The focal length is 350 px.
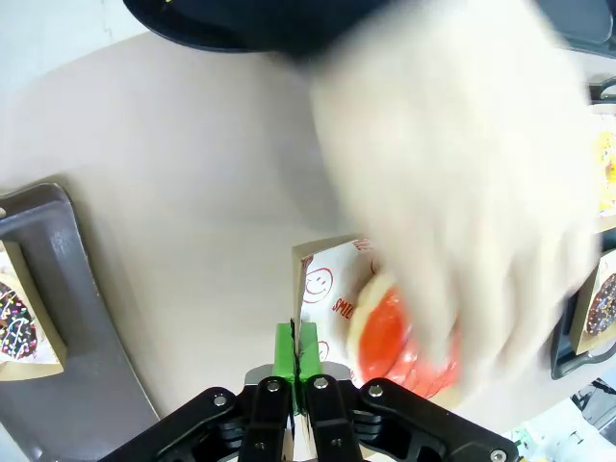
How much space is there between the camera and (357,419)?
9.4 centimetres

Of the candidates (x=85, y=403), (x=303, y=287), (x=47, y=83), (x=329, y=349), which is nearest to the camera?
(x=303, y=287)

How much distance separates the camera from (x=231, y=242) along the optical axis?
11.86 inches

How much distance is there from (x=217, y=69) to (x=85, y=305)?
25.3 centimetres

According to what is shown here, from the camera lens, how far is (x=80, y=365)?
1.006 feet

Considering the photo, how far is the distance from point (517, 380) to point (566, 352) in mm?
83

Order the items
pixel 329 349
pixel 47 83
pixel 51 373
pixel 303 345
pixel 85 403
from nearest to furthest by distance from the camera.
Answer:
pixel 303 345, pixel 329 349, pixel 47 83, pixel 51 373, pixel 85 403

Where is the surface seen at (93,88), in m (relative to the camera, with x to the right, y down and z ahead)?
(-0.185, -0.133, 0.252)

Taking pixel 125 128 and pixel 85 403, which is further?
pixel 85 403

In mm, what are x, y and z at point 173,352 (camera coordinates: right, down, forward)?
(-128, 115, 321)

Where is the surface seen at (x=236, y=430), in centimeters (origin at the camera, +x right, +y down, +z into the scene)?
(-1.9, 5.6, 9.0)

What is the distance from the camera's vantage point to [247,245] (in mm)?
304

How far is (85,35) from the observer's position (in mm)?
238

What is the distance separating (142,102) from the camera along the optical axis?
263mm

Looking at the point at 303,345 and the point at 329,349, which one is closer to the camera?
the point at 303,345

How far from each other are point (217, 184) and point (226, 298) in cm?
10.5

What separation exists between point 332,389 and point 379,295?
0.07 meters

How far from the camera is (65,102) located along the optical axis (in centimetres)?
25.1

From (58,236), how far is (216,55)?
0.22 meters

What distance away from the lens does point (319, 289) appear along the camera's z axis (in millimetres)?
158

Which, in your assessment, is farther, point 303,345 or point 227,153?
point 227,153

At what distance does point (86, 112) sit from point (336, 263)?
0.859 ft

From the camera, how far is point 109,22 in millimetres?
239
